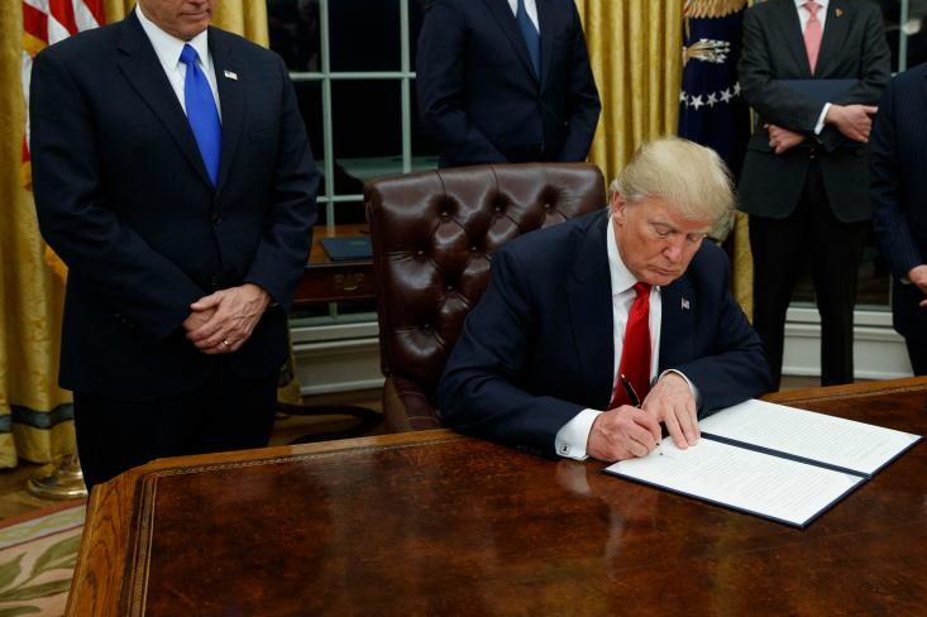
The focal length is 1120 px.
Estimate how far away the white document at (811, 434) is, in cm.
177.3
